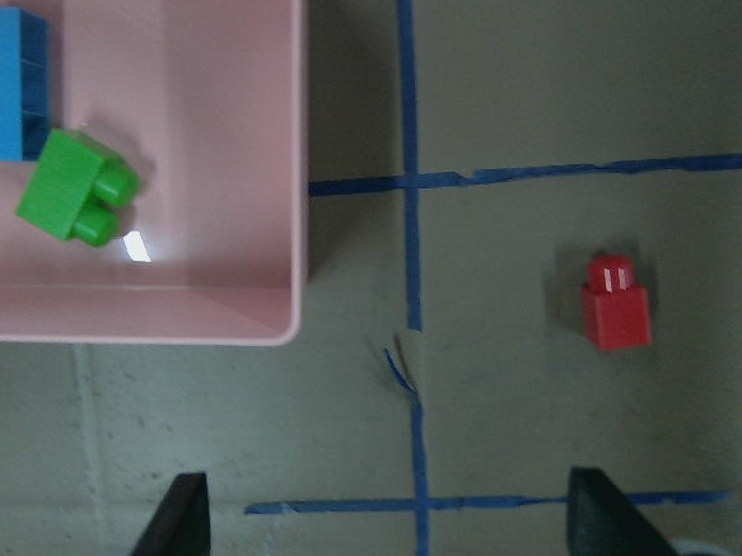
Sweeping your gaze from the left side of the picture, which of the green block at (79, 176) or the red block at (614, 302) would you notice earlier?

the green block

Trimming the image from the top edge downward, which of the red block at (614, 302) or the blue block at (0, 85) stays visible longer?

the red block

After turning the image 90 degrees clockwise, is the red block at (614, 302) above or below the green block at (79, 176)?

below

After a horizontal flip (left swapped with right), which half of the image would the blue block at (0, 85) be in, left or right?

right

